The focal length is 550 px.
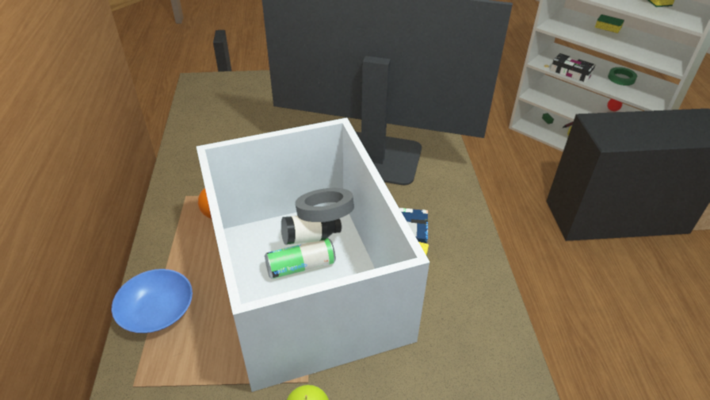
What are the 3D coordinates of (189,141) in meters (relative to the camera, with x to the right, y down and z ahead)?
(-0.425, -0.150, 1.419)

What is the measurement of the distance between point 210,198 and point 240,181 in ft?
0.588

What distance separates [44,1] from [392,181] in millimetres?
833

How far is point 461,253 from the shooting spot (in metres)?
1.151

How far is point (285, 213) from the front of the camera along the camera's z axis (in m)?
1.219

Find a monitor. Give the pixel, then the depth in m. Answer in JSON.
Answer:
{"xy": [388, 67], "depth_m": 1.172}

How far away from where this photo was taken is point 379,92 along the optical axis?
3.968 feet

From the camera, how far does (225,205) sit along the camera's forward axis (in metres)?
1.146

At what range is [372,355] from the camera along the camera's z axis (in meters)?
0.972

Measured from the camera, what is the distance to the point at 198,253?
1.140m

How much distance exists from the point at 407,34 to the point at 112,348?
823 millimetres

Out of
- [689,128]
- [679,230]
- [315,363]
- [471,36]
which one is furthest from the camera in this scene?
[679,230]

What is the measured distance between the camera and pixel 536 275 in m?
1.964

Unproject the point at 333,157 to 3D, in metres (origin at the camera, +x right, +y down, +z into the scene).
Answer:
(-0.046, -0.089, 1.156)

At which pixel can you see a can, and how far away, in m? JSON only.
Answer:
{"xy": [299, 258], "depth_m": 1.069}

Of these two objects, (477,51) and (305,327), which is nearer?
(305,327)

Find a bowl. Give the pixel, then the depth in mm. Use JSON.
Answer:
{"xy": [152, 301], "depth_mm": 1047}

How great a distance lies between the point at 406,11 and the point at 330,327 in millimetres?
635

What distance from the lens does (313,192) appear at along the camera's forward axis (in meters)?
1.107

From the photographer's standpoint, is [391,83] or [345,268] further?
[391,83]
